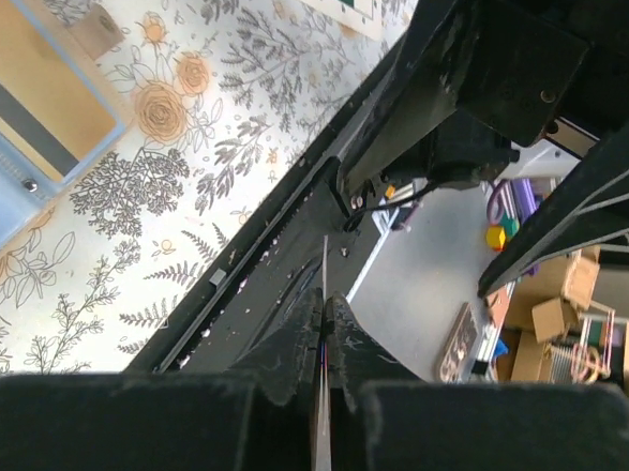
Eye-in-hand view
Operator: How far apart, point to point, are the spot at pixel <457, 257> and the spot at pixel <506, 52>? Report lengths in inches. Number only.
Robot: 22.9
Operator: depth from camera for the spot at pixel <506, 52>
Report lengths in inches. Number only.
Robot: 6.9
Operator: Please estimate how far the spot at pixel <92, 269> lies from the spot at pixel <559, 447>. Report lengths in inches. Number only.
Robot: 11.7
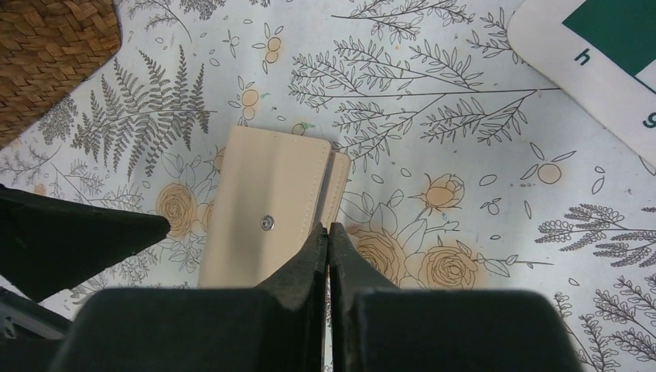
Operator: How far apart, point to point, are the spot at pixel <117, 29> and the spot at pixel <168, 73>? Report lengths in inches. Number only.
Robot: 2.6
Operator: depth from camera for the spot at pixel <257, 270>
Report lengths in inches. Number only.
Robot: 7.7
Operator: Please estimate how far the spot at pixel <309, 184> lies from the spot at pixel <624, 222>. Report lengths in inches. Number only.
Robot: 5.6
